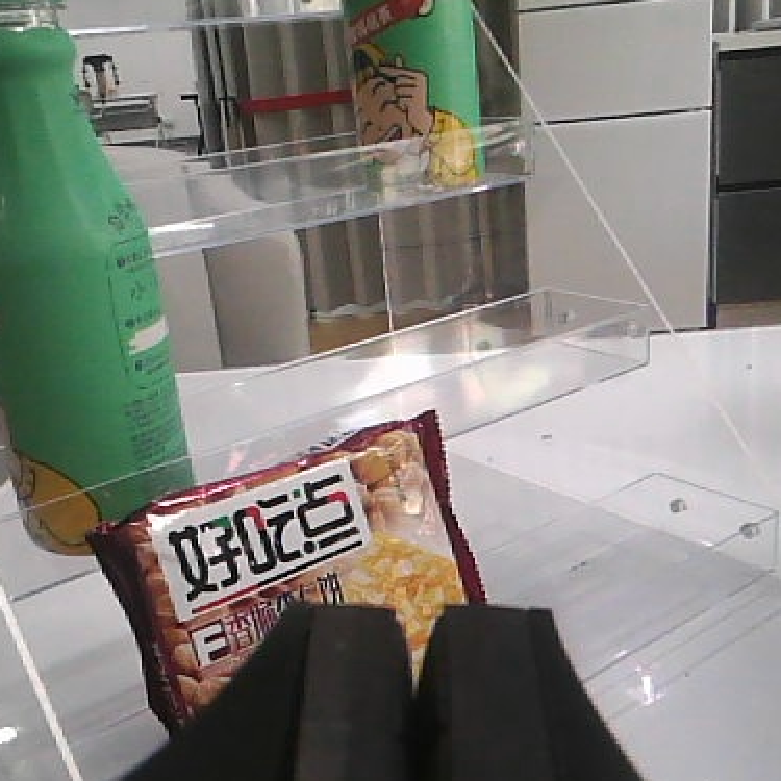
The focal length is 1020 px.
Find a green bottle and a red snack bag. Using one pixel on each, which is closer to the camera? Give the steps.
Green bottle: pixel (55, 259), depth ≈ 34.2 cm
Red snack bag: pixel (346, 523), depth ≈ 38.0 cm
Depths: 34.2 < 38.0
Closer to the camera: green bottle
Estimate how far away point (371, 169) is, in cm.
49.4
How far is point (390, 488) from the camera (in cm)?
39.3
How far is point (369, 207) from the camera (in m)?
0.497
